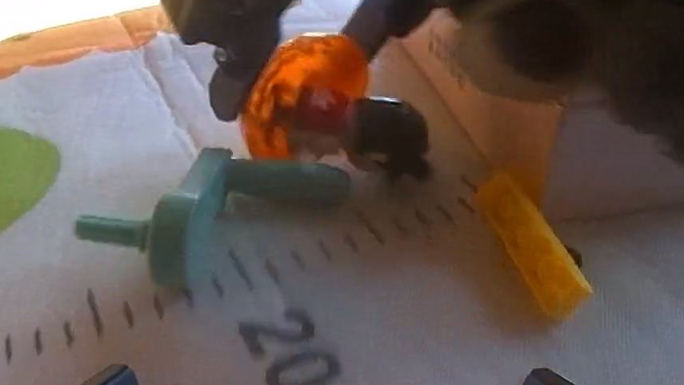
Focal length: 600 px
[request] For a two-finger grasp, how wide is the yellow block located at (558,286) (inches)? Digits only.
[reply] 0.7
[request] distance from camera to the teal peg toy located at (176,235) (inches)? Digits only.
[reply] 6.9
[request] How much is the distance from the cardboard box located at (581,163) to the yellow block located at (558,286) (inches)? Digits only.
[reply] 2.1
